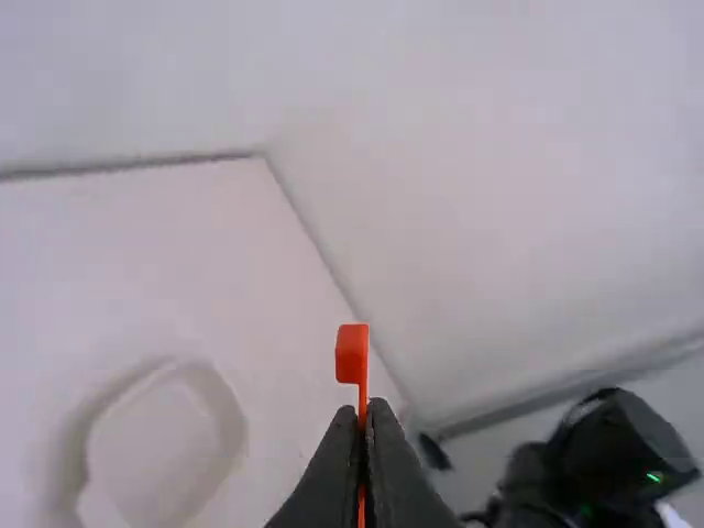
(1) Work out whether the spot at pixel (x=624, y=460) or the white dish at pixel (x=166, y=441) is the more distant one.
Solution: When the spot at pixel (x=624, y=460) and the white dish at pixel (x=166, y=441) are compared by camera distance, the farther is the white dish at pixel (x=166, y=441).
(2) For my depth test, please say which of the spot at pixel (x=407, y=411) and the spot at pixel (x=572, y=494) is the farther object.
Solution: Checking the spot at pixel (x=407, y=411) against the spot at pixel (x=572, y=494), the farther from the camera turns out to be the spot at pixel (x=407, y=411).
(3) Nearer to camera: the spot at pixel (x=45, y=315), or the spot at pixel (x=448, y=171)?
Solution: In the depth comparison of the spot at pixel (x=45, y=315) and the spot at pixel (x=448, y=171), the closer one is the spot at pixel (x=45, y=315).
